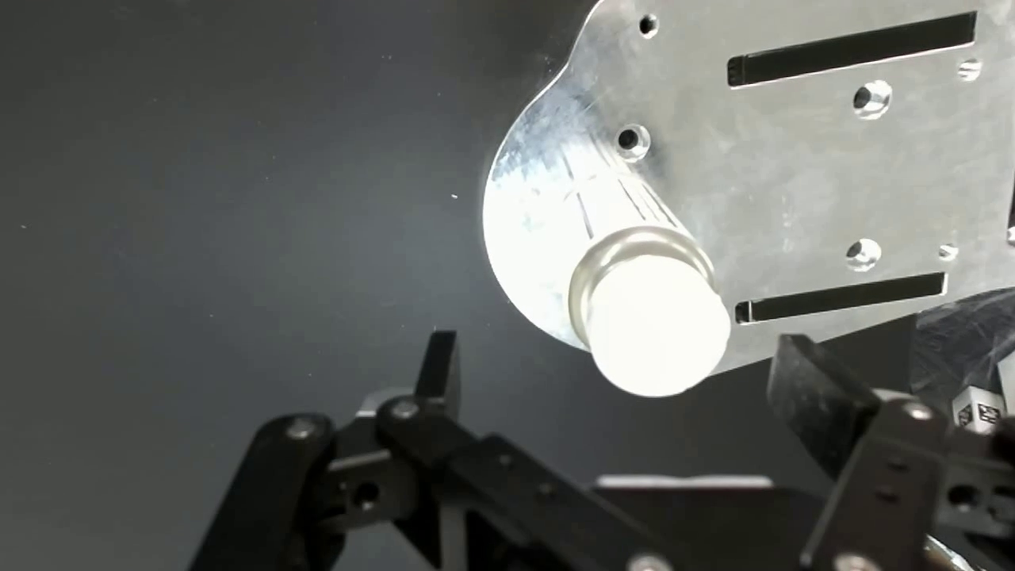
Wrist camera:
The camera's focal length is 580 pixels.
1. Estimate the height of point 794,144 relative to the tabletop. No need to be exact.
Its height is 2 centimeters.
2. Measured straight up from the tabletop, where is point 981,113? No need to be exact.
It's 2 centimeters up.
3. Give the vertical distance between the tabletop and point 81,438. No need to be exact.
It's 0 centimeters up.
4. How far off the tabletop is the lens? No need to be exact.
The camera is at 28 centimeters.
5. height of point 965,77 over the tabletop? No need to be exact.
Its height is 2 centimeters.
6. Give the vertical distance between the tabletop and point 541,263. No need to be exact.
It's 2 centimeters up.
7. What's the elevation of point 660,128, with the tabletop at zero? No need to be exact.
It's 2 centimeters up.
